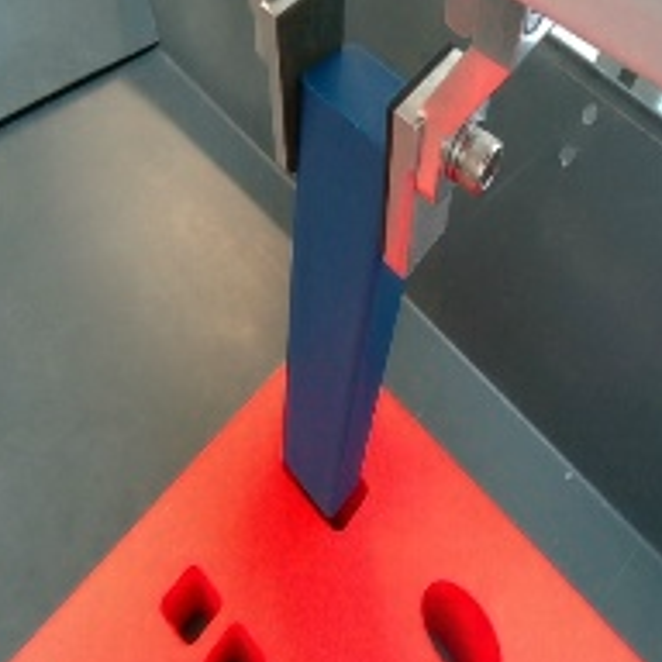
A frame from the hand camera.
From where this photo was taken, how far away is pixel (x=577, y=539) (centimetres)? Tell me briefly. Approximately 31.1 cm.
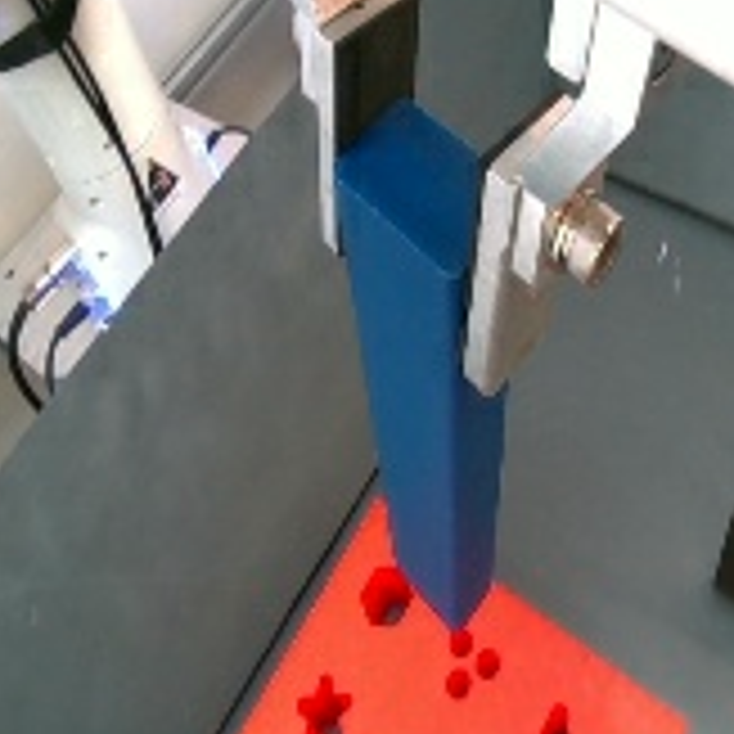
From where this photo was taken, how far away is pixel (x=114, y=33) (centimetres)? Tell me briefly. Approximately 56.9 cm.
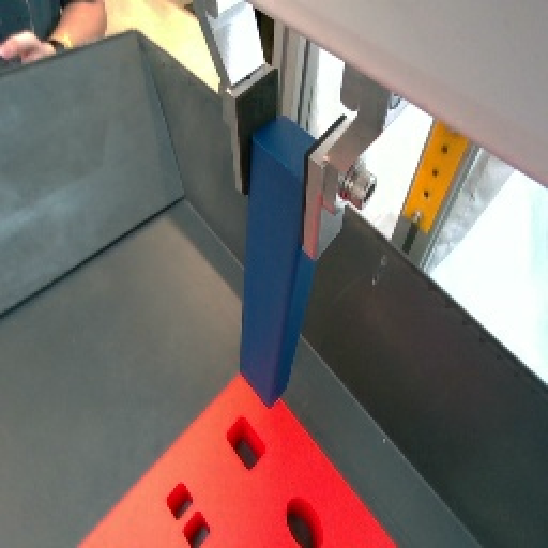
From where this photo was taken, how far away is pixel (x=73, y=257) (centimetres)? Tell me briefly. Approximately 46.5 cm.
